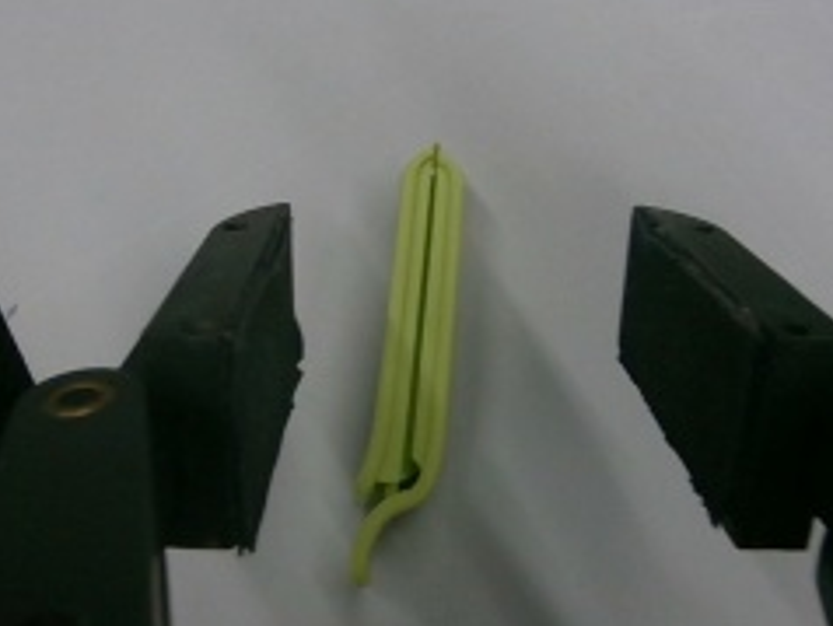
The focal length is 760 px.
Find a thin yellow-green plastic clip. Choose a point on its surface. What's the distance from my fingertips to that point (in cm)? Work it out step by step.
Where the fingertips would meet: at (457, 263), depth ≈ 11.2 cm
Thin yellow-green plastic clip: at (407, 442), depth ≈ 12.0 cm
Ahead = object depth − fingertip depth = 12.0 − 11.2 = 0.8 cm
Right of the fingertips ≈ -0.7 cm
Down from the fingertips ≈ 2.9 cm
Distance = √(ahead² + right² + down²) = √(0.8² + (-0.7)² + 2.9²) = 3.1 cm
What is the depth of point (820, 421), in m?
0.069
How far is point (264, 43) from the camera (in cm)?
14.9
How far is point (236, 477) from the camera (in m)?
0.069
